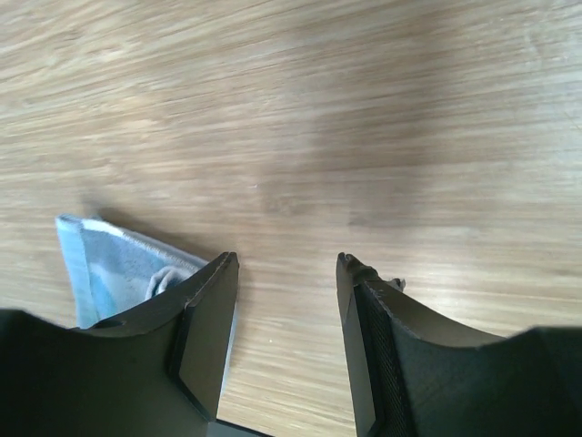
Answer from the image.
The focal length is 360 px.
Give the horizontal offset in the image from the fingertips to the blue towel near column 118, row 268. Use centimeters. Left: 11.1 cm.
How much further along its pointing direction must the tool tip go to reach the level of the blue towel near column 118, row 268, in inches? Approx. 1.6 in.
